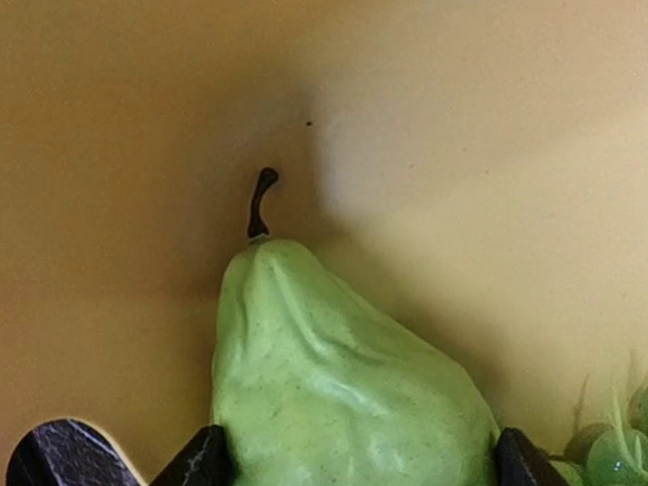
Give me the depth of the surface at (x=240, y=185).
12.5 cm

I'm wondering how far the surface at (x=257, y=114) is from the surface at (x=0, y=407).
9.1 cm

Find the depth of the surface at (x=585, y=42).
9.7 cm

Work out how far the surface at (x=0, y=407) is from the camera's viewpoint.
7.6 cm

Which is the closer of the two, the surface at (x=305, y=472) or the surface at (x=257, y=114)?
the surface at (x=305, y=472)

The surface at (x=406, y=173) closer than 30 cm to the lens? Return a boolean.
true

